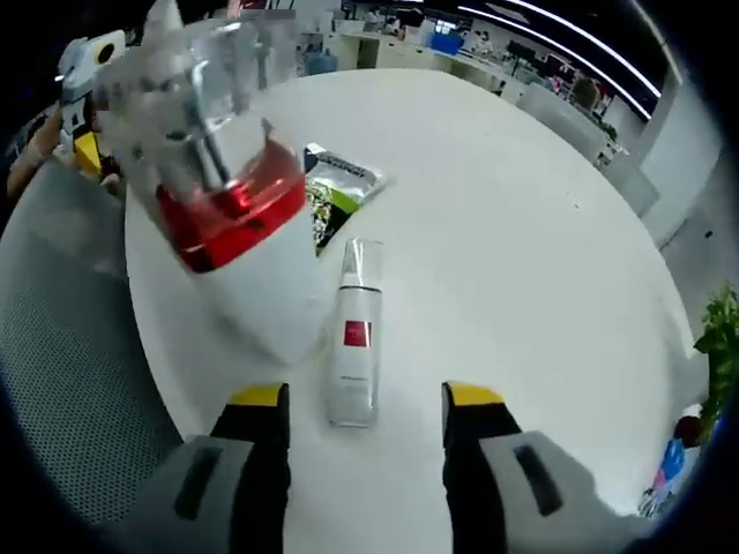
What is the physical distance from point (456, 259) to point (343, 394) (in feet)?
0.484

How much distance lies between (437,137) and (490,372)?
0.333m

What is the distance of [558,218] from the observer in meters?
0.268

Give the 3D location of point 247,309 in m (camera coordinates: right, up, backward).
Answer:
(-0.036, -0.010, -0.067)

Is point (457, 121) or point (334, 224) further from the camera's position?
point (457, 121)

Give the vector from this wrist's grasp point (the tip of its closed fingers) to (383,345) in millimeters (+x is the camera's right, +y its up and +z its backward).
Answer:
(0, 9, -32)

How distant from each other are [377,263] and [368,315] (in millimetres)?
39

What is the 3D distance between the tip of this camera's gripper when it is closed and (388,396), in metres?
0.026

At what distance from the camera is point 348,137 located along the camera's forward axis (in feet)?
0.955

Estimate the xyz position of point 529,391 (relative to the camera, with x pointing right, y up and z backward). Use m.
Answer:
(0.131, -0.093, -0.147)

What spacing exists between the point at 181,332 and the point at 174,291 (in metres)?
0.040

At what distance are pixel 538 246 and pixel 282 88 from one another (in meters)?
0.596

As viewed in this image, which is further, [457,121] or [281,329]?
[457,121]

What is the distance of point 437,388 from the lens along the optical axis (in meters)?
0.147

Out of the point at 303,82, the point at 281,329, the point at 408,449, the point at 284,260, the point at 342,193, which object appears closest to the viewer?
the point at 284,260

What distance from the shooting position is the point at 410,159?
276mm

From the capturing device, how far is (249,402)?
80mm

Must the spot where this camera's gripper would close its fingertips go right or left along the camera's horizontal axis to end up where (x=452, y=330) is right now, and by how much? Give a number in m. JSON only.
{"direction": "right", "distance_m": 0.052}

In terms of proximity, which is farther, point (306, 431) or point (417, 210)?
point (417, 210)

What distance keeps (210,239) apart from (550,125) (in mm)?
1243

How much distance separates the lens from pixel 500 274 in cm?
20.1

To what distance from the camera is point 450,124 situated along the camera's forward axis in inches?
14.44

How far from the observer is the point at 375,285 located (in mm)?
151

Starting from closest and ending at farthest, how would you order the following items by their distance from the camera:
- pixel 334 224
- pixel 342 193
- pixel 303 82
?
pixel 334 224 < pixel 342 193 < pixel 303 82

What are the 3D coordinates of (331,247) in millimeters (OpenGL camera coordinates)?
(-28, 24, -195)

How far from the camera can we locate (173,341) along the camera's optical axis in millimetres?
138

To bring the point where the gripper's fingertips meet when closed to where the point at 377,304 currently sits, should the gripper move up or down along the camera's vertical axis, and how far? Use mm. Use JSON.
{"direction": "up", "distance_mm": 39}
